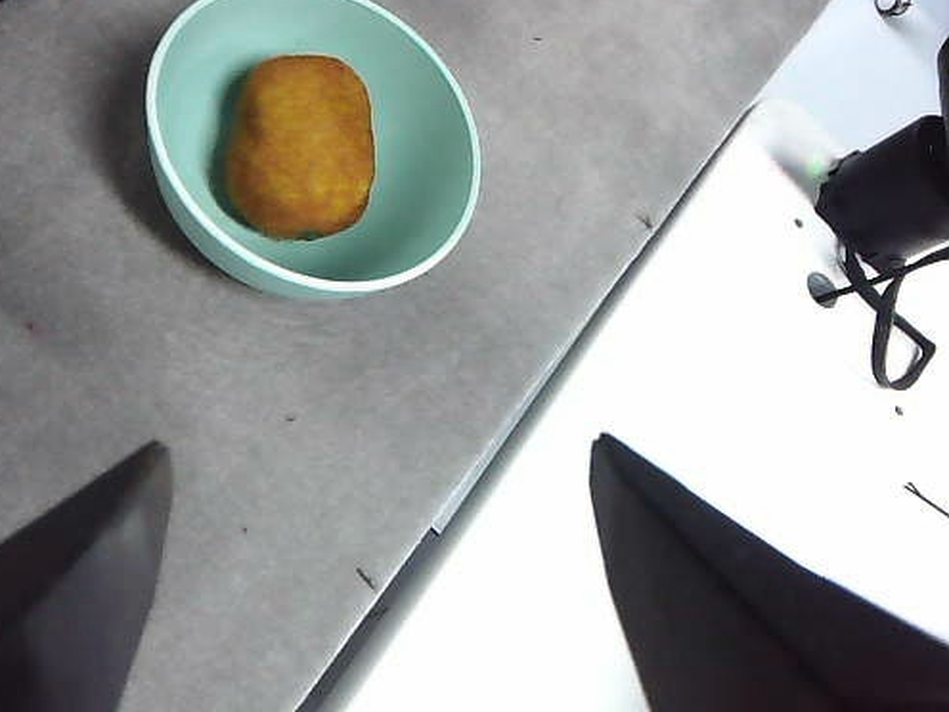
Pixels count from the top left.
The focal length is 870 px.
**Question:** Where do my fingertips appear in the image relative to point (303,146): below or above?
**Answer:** The fingertips appear below point (303,146) in the image.

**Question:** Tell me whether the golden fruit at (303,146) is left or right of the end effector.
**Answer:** Going by the photo, left.

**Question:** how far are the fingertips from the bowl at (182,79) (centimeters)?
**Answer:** 21.6 cm away.

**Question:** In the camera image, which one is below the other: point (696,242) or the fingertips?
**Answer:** The fingertips appear below point (696,242) in the camera image.

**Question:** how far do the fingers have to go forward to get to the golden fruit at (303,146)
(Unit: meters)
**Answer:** Roughly 0.194 m.

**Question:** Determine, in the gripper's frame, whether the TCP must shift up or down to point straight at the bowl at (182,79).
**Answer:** The gripper should go up.

